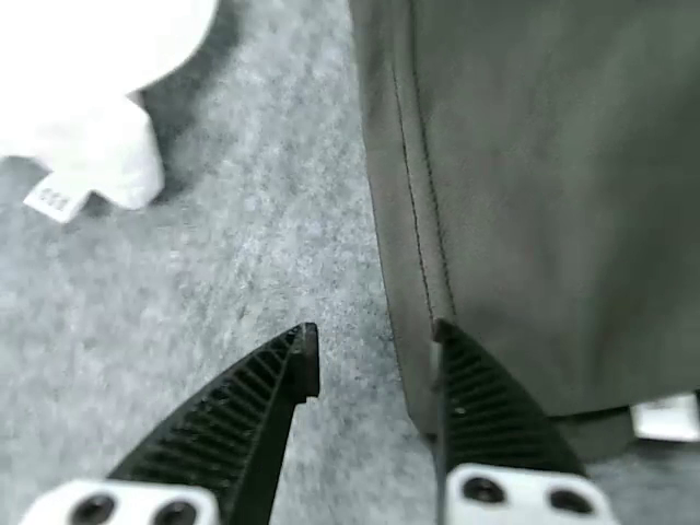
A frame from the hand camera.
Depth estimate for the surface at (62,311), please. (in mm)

160

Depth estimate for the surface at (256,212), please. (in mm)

156

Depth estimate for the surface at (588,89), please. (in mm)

148

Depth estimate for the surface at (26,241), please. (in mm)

162

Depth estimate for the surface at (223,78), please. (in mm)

159

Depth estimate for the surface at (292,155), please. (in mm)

156

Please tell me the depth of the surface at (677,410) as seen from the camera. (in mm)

140

